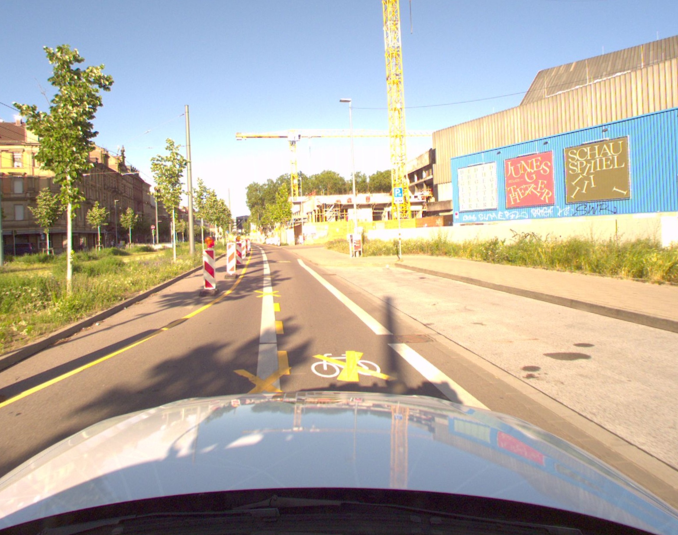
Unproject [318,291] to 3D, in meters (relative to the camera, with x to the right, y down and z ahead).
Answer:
(-0.59, 0.61, 11.22)

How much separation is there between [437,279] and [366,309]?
475 cm

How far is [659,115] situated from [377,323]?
31.9 m

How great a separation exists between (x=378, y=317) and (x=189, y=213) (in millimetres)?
21064

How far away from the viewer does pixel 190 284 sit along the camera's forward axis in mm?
12726

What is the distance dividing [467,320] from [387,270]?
9101 millimetres

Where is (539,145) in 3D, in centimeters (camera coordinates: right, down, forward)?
(1654, -1012, 3613)

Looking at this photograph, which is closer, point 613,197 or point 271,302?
point 271,302

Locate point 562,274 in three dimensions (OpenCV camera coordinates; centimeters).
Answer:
(547, 14, 1106)

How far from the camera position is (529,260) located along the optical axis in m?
13.6

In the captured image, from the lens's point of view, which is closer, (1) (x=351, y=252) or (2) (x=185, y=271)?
(2) (x=185, y=271)

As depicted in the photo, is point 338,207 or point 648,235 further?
point 338,207

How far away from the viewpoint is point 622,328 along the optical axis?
250 inches

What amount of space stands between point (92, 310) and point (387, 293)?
6.55 metres

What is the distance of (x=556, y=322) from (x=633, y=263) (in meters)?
4.85

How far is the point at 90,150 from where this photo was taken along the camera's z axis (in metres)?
9.18

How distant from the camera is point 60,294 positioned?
25.2 ft

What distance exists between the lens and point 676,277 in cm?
906

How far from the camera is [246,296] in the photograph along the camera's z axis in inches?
405

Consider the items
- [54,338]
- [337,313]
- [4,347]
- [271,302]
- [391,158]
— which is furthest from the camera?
[391,158]

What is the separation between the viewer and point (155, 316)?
7.82 m

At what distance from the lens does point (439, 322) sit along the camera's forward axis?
733cm

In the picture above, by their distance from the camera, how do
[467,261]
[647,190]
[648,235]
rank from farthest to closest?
1. [647,190]
2. [467,261]
3. [648,235]
